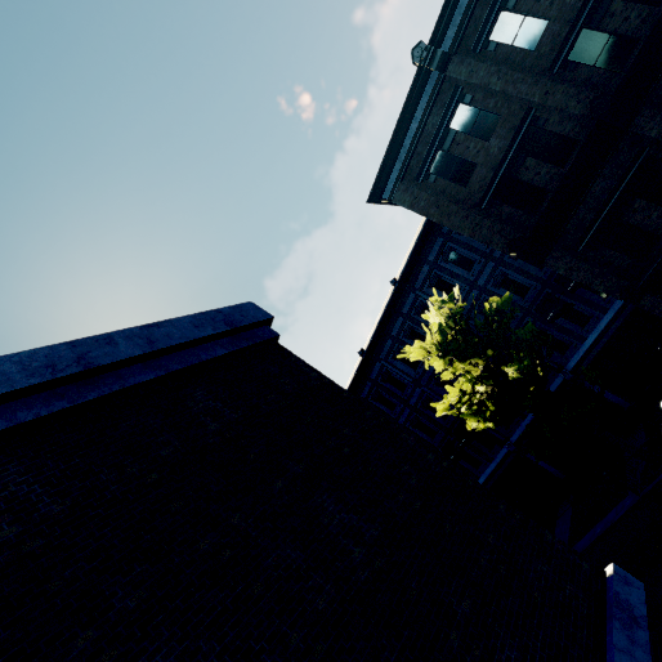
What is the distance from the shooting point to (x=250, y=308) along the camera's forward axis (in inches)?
308

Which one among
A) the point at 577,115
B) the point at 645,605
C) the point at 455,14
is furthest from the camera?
the point at 455,14

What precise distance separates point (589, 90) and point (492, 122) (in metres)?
3.18

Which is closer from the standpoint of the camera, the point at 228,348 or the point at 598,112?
the point at 228,348

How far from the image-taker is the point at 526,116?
642 inches

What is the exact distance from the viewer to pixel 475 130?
1756cm

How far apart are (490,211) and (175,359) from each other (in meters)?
15.7

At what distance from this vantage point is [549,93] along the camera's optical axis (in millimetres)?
15848

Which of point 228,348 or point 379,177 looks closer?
point 228,348

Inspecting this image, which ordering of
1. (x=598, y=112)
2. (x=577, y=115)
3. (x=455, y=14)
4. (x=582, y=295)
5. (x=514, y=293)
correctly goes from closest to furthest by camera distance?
(x=598, y=112) → (x=577, y=115) → (x=455, y=14) → (x=582, y=295) → (x=514, y=293)

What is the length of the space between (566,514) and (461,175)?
54.9 feet

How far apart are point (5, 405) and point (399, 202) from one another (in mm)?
17814

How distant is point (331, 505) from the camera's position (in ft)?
15.5

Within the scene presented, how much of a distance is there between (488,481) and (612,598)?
20.8 m

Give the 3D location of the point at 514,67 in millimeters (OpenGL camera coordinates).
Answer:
(6835, 9815, -16485)

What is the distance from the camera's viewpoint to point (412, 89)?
17853 millimetres

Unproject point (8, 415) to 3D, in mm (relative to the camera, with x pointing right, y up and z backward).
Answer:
(-3390, -892, -4115)

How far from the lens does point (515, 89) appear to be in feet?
53.7

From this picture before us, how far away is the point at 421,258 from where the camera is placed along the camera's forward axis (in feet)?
77.7

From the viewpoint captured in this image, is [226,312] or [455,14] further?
[455,14]

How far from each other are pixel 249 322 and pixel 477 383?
11.7m

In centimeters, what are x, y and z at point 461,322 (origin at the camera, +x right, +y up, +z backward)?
(554, 29, -1797)

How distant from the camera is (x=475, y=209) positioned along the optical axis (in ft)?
59.1
